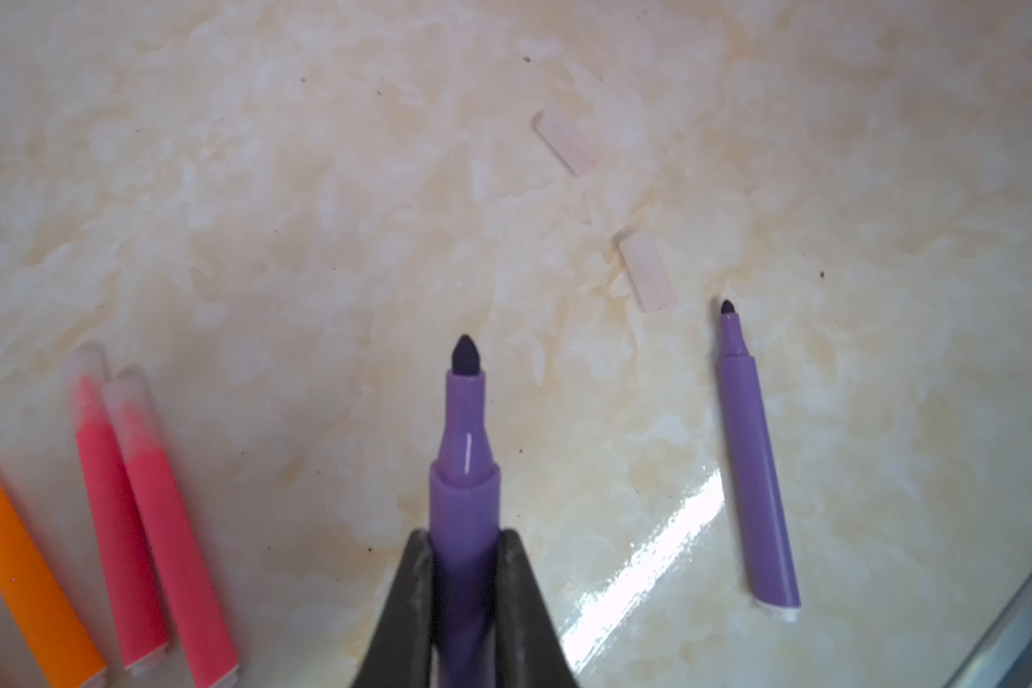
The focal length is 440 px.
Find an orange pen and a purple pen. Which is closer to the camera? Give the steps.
Orange pen: pixel (66, 654), depth ≈ 17.7 cm
Purple pen: pixel (475, 597), depth ≈ 7.5 cm
Depths: 7.5 < 17.7
Closer to the camera: purple pen
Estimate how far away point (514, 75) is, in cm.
25.1
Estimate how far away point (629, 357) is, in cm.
20.9
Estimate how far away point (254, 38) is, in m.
0.26
